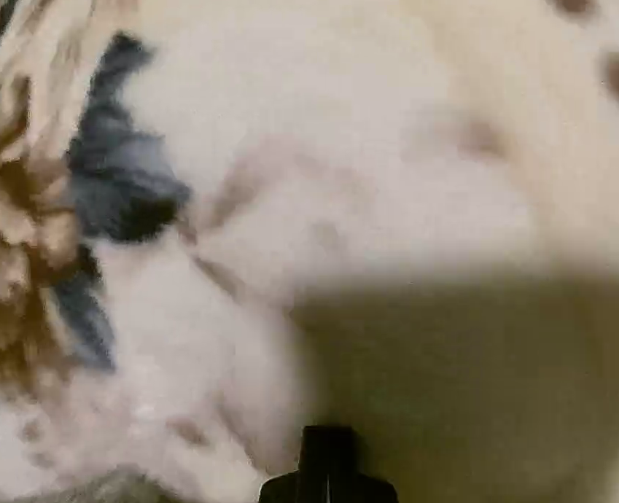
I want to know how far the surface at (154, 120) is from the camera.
5.1 inches.
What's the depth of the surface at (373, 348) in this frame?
4.4 inches.
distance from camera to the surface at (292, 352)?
4.7 inches.
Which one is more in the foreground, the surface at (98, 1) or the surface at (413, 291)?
The surface at (413, 291).
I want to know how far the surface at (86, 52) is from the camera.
5.6 inches.
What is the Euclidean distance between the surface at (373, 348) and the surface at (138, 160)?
3.5 inches.
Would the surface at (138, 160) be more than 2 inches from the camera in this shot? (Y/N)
Y.
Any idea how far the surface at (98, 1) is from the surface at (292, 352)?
5.8 inches.
